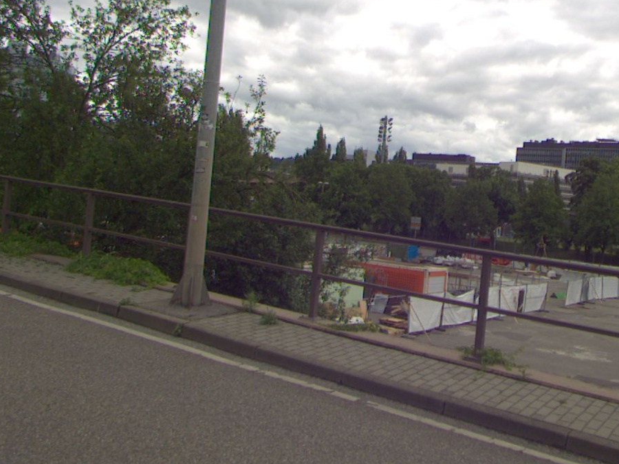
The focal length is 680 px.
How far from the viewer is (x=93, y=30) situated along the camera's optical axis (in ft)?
47.7

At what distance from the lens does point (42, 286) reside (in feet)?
28.6

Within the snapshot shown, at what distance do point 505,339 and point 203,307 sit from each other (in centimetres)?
2783

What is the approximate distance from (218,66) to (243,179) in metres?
2.55

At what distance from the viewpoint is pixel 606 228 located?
71.9 metres

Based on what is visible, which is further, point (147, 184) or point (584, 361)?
point (584, 361)

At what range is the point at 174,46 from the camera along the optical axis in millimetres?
13635

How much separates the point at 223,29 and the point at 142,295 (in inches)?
122

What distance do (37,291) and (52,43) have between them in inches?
255

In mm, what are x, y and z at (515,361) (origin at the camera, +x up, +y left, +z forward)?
(-5286, -8628, 27555)

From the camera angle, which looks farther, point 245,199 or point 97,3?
point 97,3

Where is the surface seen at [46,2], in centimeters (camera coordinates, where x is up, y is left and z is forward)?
(397, 460, 1323)

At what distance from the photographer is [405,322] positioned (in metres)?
34.4

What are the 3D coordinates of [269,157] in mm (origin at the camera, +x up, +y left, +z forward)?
(1072, 562, 10502)

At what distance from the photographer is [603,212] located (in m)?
73.7

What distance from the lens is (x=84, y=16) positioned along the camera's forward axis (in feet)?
45.0

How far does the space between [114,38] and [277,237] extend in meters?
5.52

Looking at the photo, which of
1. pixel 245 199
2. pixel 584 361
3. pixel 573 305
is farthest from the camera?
pixel 573 305

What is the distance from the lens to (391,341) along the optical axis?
1184 inches

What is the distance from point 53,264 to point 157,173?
189cm

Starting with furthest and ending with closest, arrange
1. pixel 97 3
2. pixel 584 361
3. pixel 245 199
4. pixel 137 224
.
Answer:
pixel 584 361
pixel 97 3
pixel 245 199
pixel 137 224

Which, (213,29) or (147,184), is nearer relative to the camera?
(213,29)

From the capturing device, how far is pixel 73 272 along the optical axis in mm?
9551
